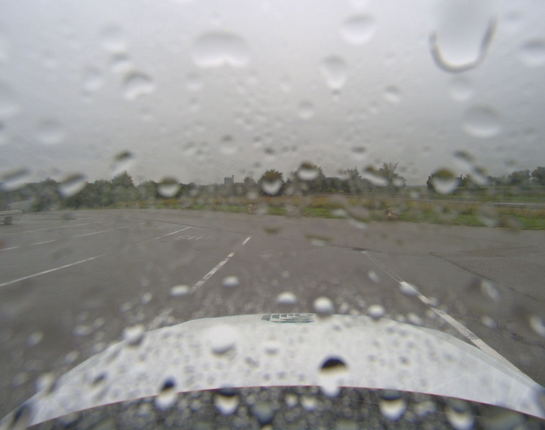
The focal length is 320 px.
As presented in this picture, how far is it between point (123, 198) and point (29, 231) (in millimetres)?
63245

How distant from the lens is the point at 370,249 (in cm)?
877

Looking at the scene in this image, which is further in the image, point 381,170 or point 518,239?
point 381,170

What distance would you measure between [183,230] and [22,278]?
800 cm

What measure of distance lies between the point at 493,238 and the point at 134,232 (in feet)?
44.9

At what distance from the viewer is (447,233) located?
1072 cm

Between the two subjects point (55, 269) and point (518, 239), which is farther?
point (518, 239)

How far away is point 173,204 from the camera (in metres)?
41.2

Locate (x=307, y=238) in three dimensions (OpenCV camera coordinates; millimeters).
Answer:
(1267, 797, 11033)

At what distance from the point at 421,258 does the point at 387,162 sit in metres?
60.5

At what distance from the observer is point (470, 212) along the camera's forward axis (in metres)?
14.9

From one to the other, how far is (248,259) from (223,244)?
2612 millimetres

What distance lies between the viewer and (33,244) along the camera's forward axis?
11.1 meters

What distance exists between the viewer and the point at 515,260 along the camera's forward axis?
6.66m

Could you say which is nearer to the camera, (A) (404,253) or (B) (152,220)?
(A) (404,253)

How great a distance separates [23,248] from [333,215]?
1406cm

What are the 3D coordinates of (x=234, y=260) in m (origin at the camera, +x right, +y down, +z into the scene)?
(-0.90, 1.08, 7.87)

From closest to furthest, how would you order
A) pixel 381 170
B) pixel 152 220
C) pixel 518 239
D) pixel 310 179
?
pixel 518 239
pixel 152 220
pixel 310 179
pixel 381 170

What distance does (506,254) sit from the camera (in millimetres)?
7137

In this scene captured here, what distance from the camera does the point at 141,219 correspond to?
73.2ft

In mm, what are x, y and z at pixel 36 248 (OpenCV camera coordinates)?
(-7300, 1014, 10155)

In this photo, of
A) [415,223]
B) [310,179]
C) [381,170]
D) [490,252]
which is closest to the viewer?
[490,252]

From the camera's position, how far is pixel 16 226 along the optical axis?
59.2ft
